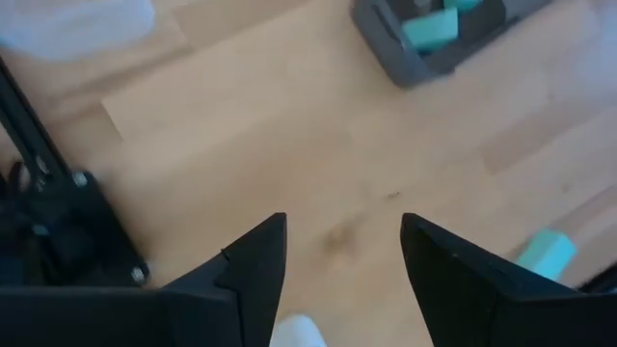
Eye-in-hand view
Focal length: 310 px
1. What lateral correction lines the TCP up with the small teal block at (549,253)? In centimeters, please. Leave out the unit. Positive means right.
+28.9
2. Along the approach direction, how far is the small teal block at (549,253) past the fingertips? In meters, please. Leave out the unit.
0.236
